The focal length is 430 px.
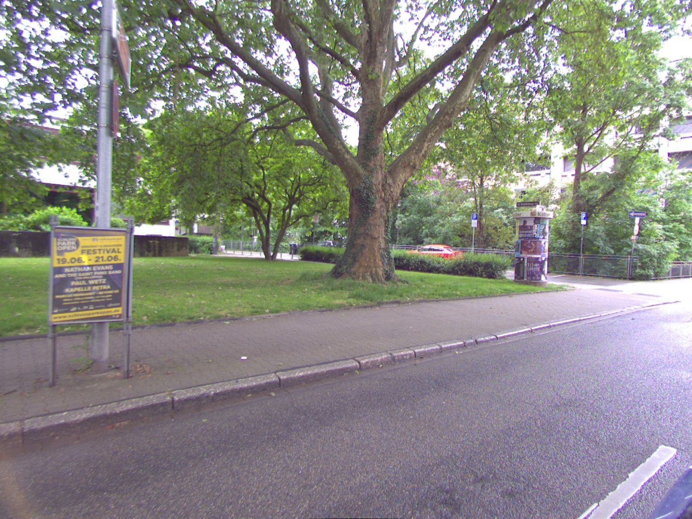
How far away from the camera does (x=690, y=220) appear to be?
2857 centimetres

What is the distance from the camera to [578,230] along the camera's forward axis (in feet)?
82.1

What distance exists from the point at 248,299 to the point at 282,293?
1.20m

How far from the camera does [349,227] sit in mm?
12654

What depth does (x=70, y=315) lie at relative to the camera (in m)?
4.32

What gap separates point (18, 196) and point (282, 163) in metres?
12.6

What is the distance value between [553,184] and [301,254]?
69.7 ft

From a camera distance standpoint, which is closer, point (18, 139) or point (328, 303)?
point (328, 303)

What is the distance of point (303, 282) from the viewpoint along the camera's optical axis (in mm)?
11943

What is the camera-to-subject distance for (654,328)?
8.79 metres

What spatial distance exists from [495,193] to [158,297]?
28.8 metres

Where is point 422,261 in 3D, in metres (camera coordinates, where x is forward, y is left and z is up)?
(23.11, -4.14, -0.07)

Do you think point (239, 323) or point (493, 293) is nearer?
point (239, 323)

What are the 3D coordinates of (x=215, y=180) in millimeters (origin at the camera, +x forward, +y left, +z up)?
(18353, 5533, 3240)

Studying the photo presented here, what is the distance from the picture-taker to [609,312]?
35.2 feet

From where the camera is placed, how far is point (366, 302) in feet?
32.2

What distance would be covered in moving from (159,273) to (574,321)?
12.3 m

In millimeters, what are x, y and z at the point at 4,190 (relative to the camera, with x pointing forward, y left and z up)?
(12965, 10087, 1973)

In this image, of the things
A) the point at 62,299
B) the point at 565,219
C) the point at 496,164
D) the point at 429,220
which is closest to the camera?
the point at 62,299

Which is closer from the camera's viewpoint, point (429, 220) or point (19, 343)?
point (19, 343)

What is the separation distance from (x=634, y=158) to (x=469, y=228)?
1235 cm

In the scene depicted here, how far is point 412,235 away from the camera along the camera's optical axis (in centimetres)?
3531

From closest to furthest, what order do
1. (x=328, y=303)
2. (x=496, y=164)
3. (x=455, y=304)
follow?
(x=328, y=303)
(x=455, y=304)
(x=496, y=164)
